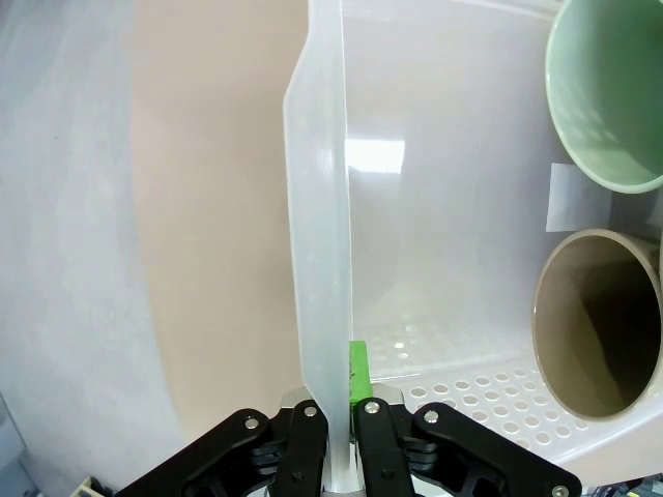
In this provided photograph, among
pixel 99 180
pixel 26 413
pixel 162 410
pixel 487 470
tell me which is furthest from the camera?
pixel 26 413

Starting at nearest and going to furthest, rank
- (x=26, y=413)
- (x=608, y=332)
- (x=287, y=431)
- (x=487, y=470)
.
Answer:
(x=487, y=470), (x=287, y=431), (x=608, y=332), (x=26, y=413)

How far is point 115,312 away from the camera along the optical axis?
138.7 cm

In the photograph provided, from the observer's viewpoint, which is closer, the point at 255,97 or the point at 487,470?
the point at 487,470

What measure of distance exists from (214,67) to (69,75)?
45.63 inches

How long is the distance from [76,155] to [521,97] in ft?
4.823

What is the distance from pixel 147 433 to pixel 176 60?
6.516ft

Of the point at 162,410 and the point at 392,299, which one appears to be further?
the point at 162,410

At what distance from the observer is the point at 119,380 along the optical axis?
1534 millimetres

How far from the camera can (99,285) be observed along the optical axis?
1357mm

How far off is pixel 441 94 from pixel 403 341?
6.34 inches

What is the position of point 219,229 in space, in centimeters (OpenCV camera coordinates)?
(-8.0, -1.8, 26.0)

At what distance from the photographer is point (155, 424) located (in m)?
1.602

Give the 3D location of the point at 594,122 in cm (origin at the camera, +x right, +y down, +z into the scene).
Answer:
(14.3, -7.2, 16.0)

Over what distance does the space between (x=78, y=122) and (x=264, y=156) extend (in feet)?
4.127

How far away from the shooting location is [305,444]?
8.7 cm

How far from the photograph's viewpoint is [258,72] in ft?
0.724

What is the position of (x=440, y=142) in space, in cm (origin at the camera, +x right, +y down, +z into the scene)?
(6.5, -6.7, 21.2)

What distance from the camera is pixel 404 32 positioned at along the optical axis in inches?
7.53

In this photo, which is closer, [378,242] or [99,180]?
[378,242]

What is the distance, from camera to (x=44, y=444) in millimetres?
2142

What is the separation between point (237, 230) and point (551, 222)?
0.215m

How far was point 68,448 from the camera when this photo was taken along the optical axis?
2003 millimetres
